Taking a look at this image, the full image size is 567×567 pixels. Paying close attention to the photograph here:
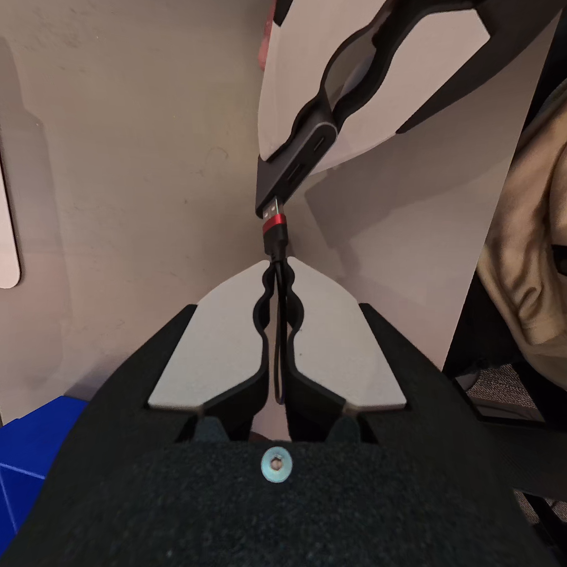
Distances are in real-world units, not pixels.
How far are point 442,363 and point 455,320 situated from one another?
1.76 inches

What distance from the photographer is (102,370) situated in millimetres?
337

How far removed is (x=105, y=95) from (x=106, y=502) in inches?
12.62

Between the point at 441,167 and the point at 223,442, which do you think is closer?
the point at 223,442

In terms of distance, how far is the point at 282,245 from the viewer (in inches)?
4.83

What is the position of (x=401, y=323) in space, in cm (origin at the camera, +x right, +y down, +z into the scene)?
(10.9, 3.7, 24.5)

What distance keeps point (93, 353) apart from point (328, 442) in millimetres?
380

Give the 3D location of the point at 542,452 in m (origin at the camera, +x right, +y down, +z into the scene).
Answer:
(0.278, 0.181, 0.285)

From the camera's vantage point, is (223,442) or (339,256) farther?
(339,256)

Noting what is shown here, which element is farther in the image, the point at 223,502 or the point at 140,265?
the point at 140,265

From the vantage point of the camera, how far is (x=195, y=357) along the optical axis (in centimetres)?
7.5

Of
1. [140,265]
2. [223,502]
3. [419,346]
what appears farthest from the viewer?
[140,265]

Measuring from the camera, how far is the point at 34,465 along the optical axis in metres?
0.26

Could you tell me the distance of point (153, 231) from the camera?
10.66 inches

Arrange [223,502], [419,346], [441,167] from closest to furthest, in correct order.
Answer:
[223,502] → [441,167] → [419,346]

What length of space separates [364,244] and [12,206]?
0.39 m

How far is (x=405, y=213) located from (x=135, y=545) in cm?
23.9

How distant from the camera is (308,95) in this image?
0.11 meters

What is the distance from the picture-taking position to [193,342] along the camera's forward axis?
7.9 centimetres

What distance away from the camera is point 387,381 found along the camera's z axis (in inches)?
2.71

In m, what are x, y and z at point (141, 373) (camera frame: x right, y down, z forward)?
(-0.038, 0.024, 0.070)

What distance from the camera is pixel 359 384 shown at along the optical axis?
0.07m
